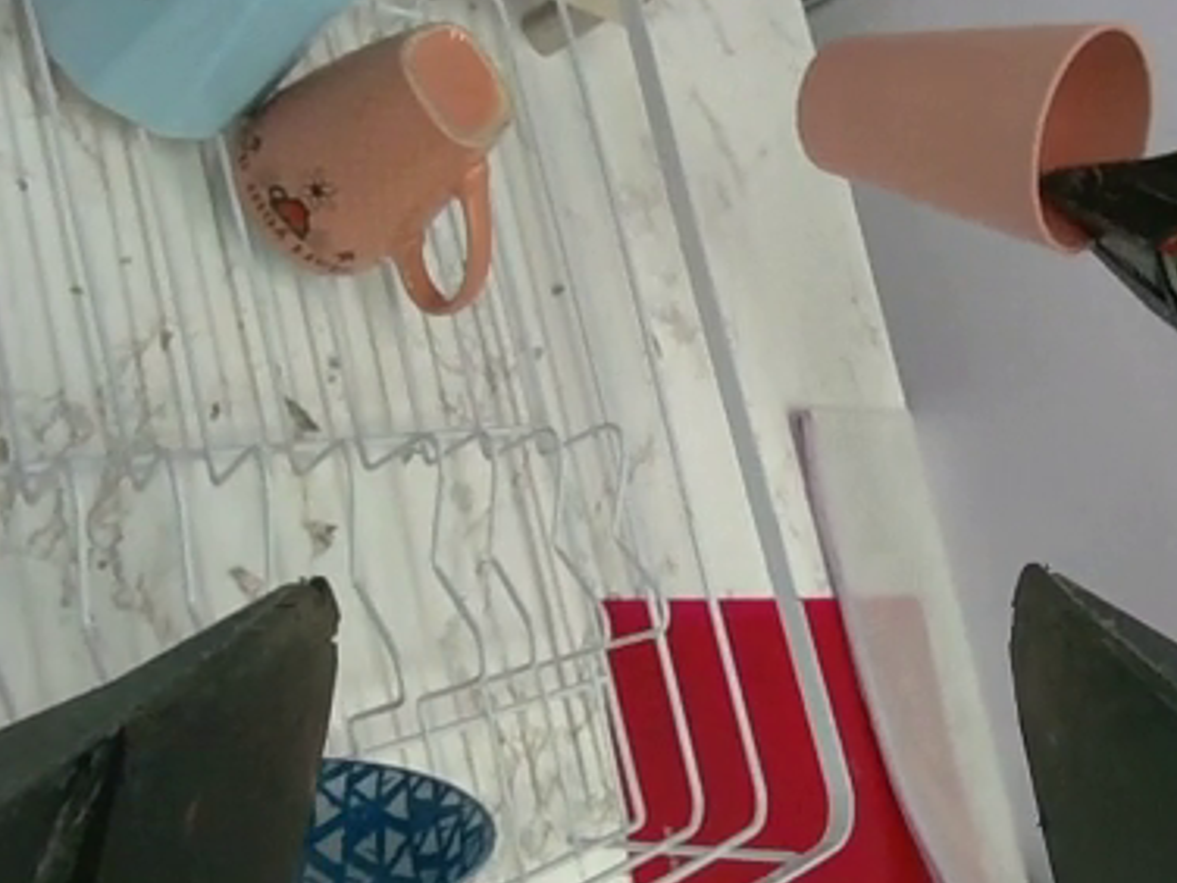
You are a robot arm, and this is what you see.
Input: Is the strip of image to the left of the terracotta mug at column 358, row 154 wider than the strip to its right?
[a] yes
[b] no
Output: [b]
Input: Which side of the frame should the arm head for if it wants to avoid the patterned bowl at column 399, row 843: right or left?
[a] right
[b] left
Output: [a]
